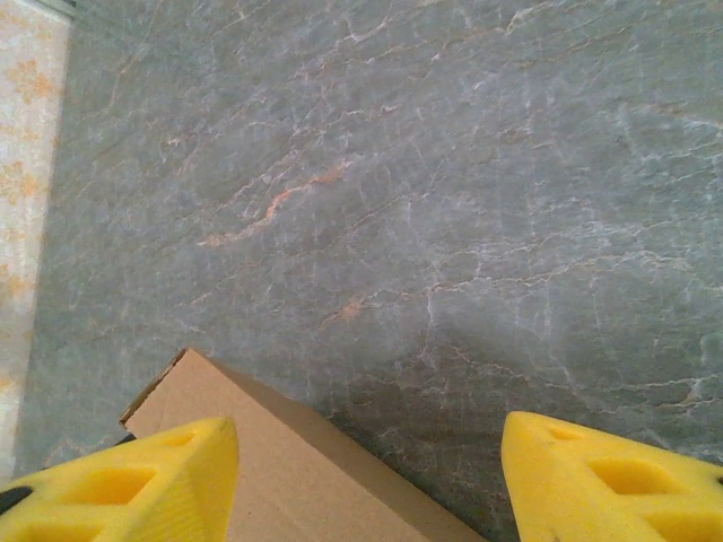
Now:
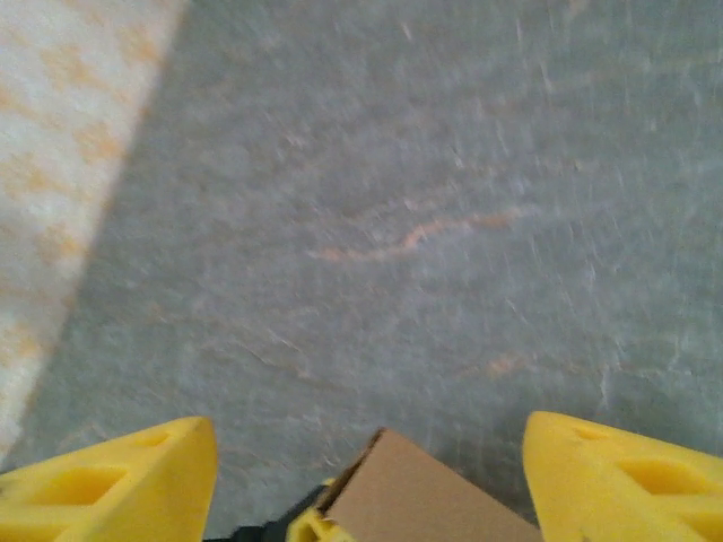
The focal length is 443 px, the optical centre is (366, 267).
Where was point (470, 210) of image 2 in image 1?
[310, 171]
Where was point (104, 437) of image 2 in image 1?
[78, 448]
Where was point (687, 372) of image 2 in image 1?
[488, 277]
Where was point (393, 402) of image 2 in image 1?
[279, 361]
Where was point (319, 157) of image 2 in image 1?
[192, 152]
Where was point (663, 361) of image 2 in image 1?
[470, 273]
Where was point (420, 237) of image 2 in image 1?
[277, 206]
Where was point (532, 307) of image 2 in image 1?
[368, 249]
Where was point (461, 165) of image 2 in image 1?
[298, 131]
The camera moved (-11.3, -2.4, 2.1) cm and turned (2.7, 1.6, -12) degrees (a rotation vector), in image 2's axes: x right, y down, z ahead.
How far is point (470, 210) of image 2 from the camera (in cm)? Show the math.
Same point in image 1: (310, 171)
Lens distortion: small
Without the rotation = (310, 171) rotated by (-2.7, -1.6, 12) degrees = (317, 181)
Disparity in x = 317 - 470 = -153 px
Pixels from centre = 317 - 366 = -49 px
Depth = (focal length · move right - pixels from centre · move ahead) / disparity = (443 · (-11.3) - (-49) · 2.1) / (-153) = (-5005.9 - (-102.9)) / (-153) = -4903 / (-153) = 32.0 cm
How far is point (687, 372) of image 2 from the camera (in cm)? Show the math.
Same point in image 1: (488, 277)
Lens distortion: small
Without the rotation = (488, 277) rotated by (-2.7, -1.6, 12) degrees = (468, 321)
Disparity in x = 468 - 687 = -219 px
Pixels from centre = 468 - 366 = 102 px
Depth = (focal length · move right - pixels from centre · move ahead) / disparity = (443 · (-11.3) - 102 · 2.1) / (-219) = (-5005.9 - 214.2) / (-219) = -5220.1 / (-219) = 23.8 cm
